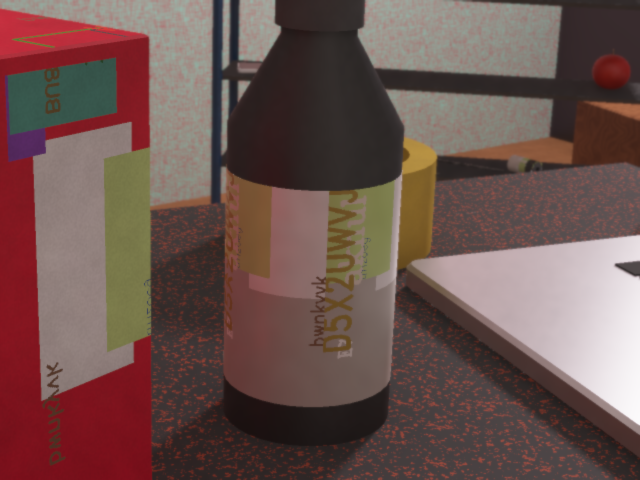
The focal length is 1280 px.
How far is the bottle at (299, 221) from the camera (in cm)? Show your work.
True span ≈ 5.9 cm
Edges: (225, 220), (398, 224)
Apparent span = √((398 − 225)² + (224 − 220)²) = 173 px
Depth = focal length × true span / apparent span = 1280 × 5.9 / 173 = 43.7 cm
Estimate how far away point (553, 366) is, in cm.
48.9
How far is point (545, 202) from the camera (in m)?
0.743
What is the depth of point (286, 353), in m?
0.435
